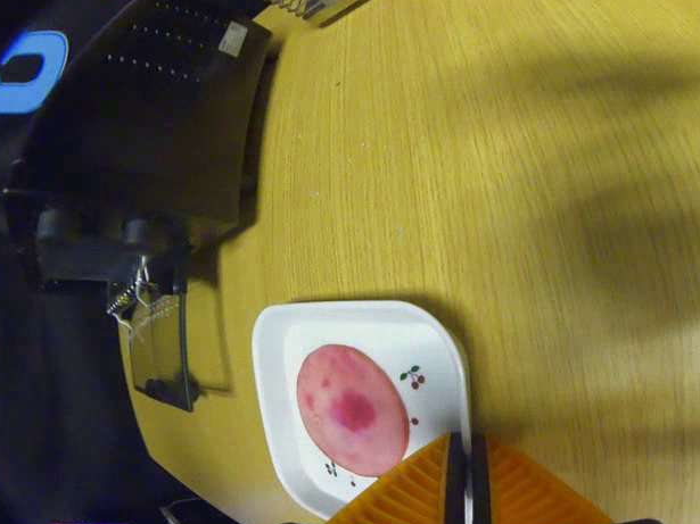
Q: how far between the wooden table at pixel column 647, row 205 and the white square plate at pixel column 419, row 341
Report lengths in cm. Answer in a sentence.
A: The distance from the wooden table at pixel column 647, row 205 to the white square plate at pixel column 419, row 341 is 12.0 cm.
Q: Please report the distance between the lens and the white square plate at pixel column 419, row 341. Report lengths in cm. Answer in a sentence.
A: The estimated depth of the white square plate at pixel column 419, row 341 from the camera is 16.7 cm.
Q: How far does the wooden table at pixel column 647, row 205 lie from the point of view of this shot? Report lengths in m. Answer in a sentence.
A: The wooden table at pixel column 647, row 205 sits 0.104 m from the camera.
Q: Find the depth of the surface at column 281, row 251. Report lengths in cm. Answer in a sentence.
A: From the viewpoint of this photo, the surface at column 281, row 251 is 26.0 cm away.
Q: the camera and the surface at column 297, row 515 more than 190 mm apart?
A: Yes.
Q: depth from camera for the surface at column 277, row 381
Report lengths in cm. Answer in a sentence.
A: Seen from the camera, the surface at column 277, row 381 lies at a depth of 23.2 cm.
